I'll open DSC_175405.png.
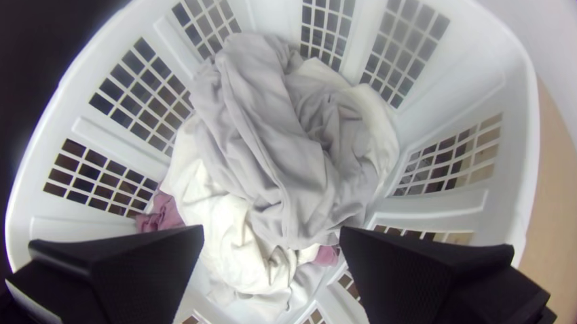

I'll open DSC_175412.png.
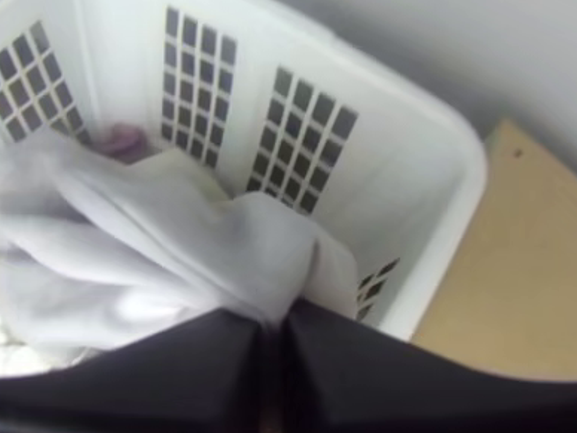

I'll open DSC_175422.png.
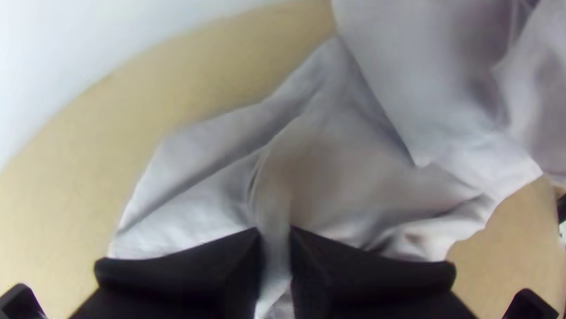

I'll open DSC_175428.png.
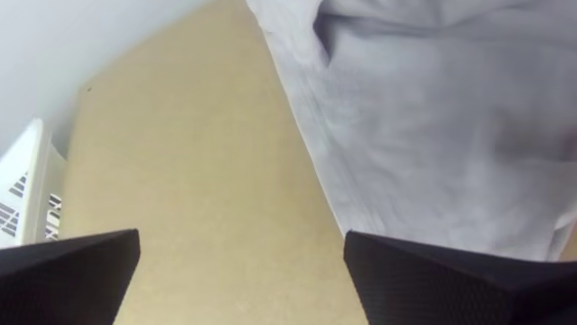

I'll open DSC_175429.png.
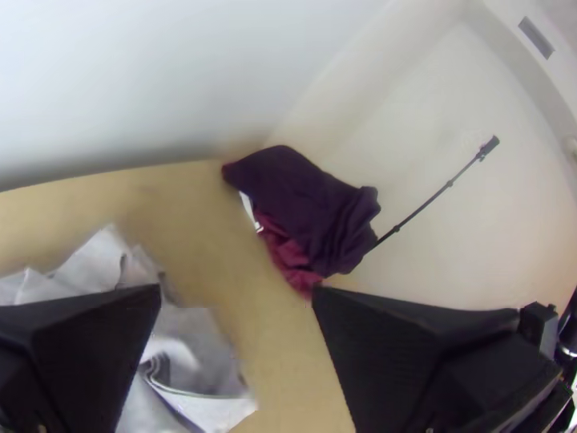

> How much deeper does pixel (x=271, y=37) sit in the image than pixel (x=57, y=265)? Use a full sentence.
The depth of pixel (x=271, y=37) exceeds that of pixel (x=57, y=265) by 28.4 cm.
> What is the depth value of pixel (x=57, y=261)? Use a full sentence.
Pixel (x=57, y=261) lies at roughly 18.7 cm from the camera.
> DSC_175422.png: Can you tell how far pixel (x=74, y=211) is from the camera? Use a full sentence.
Pixel (x=74, y=211) appears at a camera distance of 12.8 cm.
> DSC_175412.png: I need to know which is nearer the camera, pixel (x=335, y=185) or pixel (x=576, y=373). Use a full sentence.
Between pixel (x=335, y=185) and pixel (x=576, y=373), the one that comes first in depth is pixel (x=576, y=373).
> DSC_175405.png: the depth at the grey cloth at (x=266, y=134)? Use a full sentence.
The grey cloth at (x=266, y=134) appears at a camera distance of 24.0 cm.
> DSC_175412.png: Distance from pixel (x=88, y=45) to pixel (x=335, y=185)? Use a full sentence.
Measured point to point, pixel (x=335, y=185) and pixel (x=88, y=45) are 28.3 cm apart.
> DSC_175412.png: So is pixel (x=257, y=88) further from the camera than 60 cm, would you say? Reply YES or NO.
NO
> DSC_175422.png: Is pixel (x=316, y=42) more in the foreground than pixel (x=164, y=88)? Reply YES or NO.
NO
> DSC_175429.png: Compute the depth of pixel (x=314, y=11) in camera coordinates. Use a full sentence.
Pixel (x=314, y=11) lies at roughly 47.6 cm from the camera.
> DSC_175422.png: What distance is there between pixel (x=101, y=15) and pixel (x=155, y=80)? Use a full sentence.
The 3D distance between pixel (x=101, y=15) and pixel (x=155, y=80) comes to 21.0 cm.
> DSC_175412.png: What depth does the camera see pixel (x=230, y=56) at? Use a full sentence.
The range from the camera to pixel (x=230, y=56) is 43.2 cm.
